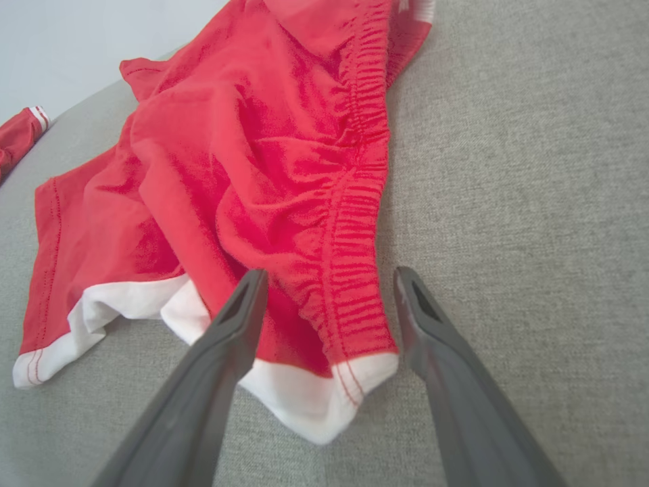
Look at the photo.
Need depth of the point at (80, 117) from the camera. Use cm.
Looks like 42.5 centimetres.
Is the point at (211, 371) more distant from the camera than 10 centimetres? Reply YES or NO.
NO
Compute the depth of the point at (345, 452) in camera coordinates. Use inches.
Estimated at 4.3 inches.
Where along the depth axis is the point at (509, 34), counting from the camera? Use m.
0.157 metres or so.
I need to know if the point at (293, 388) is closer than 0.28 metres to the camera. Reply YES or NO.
YES
